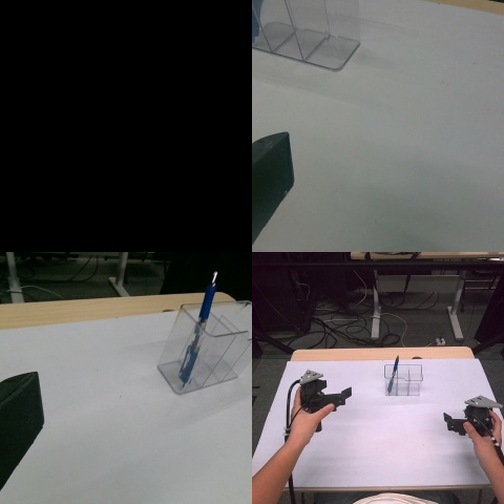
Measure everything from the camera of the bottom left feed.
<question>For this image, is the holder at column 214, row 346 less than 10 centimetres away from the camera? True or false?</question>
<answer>false</answer>
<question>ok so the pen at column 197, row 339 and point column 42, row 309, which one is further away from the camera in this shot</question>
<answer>point column 42, row 309</answer>
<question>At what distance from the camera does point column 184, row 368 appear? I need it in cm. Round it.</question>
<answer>28</answer>
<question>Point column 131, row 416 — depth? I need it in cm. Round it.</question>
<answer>27</answer>
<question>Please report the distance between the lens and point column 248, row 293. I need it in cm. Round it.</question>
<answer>114</answer>
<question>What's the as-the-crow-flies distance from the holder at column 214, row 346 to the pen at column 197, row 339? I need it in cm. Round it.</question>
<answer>2</answer>
